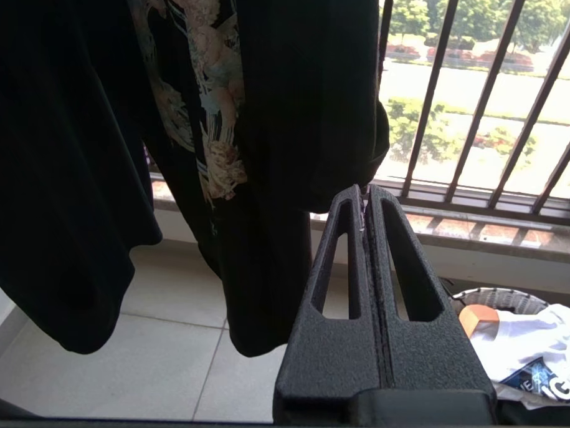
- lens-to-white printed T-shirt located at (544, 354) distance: 0.71 m.
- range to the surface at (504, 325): 0.77 m.
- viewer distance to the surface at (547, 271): 1.23 m.
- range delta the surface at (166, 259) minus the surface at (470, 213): 0.28 m.
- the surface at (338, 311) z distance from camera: 1.38 m.
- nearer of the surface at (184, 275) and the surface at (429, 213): The surface at (429, 213).
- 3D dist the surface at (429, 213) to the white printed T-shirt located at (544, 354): 0.61 m.
